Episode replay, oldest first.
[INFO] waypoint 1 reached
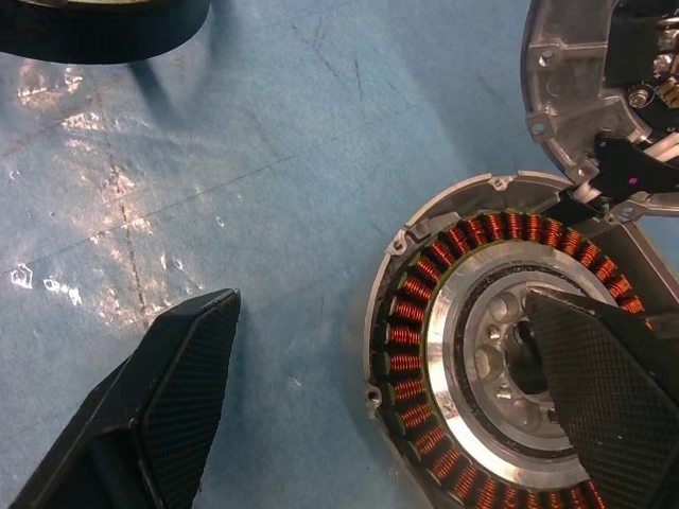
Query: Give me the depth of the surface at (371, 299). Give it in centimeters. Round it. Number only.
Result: 10
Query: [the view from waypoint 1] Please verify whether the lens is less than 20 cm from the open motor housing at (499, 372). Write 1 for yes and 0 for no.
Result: 1
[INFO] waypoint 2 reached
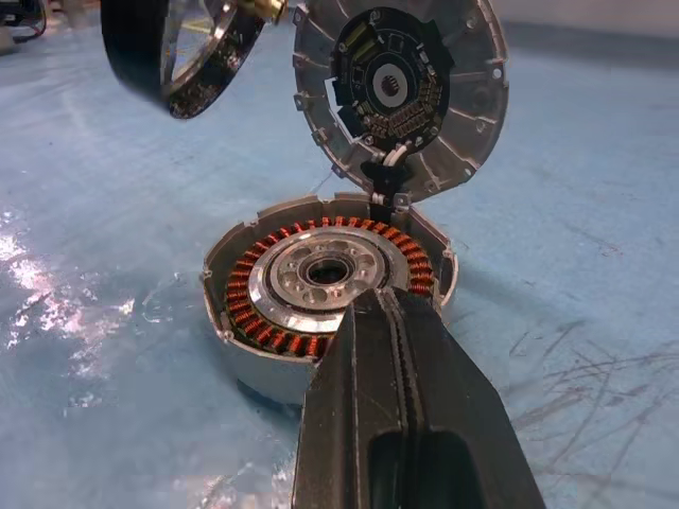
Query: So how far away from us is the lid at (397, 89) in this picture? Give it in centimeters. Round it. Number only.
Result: 16
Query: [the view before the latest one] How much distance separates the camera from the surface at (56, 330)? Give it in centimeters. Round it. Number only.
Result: 10
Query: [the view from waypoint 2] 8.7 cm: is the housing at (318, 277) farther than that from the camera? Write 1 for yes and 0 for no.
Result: 1
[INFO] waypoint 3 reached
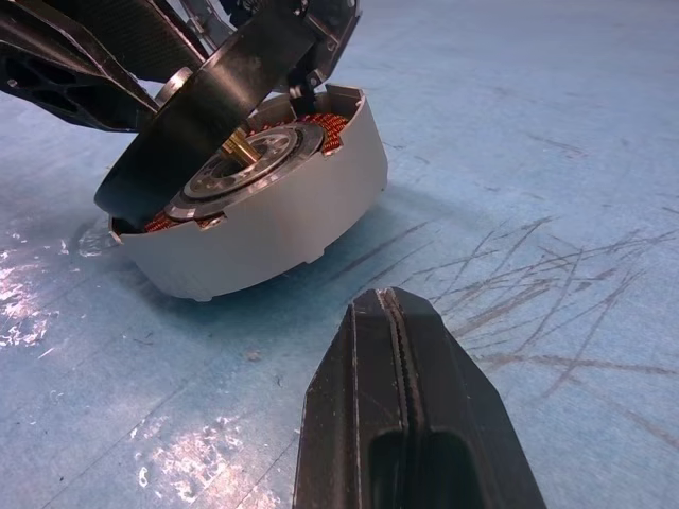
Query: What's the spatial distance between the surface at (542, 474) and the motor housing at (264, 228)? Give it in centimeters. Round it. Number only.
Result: 9
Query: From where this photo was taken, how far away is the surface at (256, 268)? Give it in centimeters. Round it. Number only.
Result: 11
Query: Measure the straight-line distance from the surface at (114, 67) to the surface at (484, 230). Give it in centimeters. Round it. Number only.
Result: 13
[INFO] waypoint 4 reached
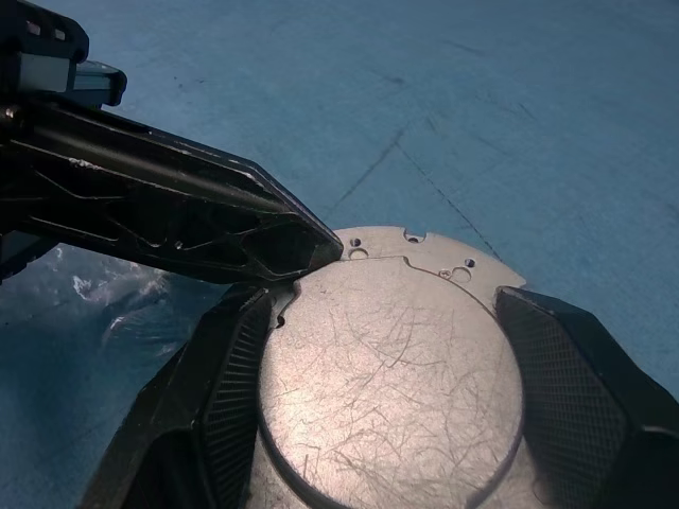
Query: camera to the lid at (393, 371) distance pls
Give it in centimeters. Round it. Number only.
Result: 9
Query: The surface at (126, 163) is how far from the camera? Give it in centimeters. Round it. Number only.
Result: 9
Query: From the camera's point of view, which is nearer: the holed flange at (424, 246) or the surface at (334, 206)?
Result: holed flange at (424, 246)
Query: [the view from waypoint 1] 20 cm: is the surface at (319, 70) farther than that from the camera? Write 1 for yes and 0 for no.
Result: 0
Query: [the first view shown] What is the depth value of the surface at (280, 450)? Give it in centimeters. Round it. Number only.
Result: 11
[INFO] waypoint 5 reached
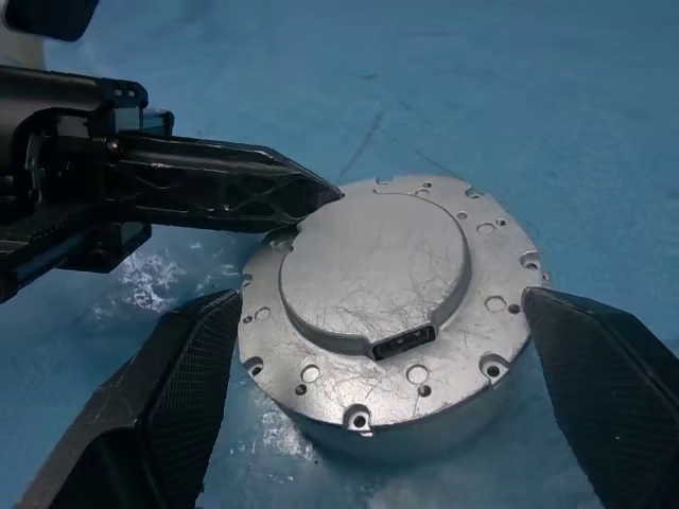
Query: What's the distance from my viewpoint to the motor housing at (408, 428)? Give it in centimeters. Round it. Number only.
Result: 10
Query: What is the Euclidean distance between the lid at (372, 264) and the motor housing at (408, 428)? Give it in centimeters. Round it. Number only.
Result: 4
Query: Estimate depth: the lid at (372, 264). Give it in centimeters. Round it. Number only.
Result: 12
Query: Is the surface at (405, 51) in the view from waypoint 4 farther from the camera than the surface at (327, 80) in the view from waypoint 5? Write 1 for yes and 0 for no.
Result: 0
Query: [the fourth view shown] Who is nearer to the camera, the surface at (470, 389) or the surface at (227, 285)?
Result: surface at (470, 389)
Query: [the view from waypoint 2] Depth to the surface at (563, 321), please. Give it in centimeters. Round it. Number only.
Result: 17
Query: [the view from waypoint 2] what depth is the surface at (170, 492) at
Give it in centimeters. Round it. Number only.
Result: 13
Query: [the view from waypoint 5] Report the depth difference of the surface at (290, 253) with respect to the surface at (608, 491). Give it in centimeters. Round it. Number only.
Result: 6
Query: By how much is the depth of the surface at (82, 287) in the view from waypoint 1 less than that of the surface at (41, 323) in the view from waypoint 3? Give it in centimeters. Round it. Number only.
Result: 4
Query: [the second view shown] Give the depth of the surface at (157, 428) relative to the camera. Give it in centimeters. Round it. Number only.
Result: 15
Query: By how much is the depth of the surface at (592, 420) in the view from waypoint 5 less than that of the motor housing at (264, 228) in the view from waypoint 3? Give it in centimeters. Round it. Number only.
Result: 4
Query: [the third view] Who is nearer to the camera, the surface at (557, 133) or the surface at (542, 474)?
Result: surface at (542, 474)
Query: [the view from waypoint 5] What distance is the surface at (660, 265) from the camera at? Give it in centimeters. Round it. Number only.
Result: 15
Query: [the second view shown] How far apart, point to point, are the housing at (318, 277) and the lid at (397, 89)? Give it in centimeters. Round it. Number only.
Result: 8
